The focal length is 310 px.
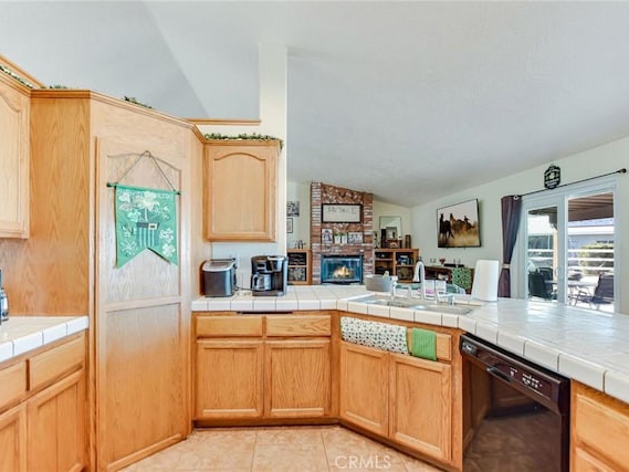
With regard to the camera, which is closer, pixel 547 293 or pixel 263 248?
pixel 263 248

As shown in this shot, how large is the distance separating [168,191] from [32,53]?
1878 millimetres

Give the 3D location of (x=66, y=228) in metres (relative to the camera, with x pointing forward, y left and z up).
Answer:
(1.61, 1.33, 0.04)

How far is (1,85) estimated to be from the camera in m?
1.41

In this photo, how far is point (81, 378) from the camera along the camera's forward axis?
1.58 metres

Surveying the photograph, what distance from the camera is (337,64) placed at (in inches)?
104

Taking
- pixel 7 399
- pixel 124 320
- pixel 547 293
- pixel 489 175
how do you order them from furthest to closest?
pixel 489 175 > pixel 547 293 > pixel 124 320 > pixel 7 399

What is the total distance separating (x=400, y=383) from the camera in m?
1.85

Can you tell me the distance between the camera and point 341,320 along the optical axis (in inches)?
83.4

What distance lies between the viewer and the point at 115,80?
3.19 metres

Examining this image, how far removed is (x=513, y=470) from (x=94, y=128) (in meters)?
2.51

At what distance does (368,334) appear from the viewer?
1967 mm

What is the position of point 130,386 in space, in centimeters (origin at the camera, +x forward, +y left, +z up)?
(175, 107, -87)

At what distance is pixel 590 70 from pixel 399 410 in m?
2.61

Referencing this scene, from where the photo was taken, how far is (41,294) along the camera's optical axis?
5.21 ft

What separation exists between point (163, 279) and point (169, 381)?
65cm

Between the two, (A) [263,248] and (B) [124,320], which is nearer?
(B) [124,320]

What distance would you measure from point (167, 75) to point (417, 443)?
413 cm

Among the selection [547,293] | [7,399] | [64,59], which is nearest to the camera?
[7,399]

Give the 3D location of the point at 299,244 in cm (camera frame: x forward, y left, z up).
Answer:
(773, 40, -22)

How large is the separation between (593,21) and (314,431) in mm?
3037

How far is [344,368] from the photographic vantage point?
82.6 inches

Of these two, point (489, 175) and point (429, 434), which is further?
point (489, 175)
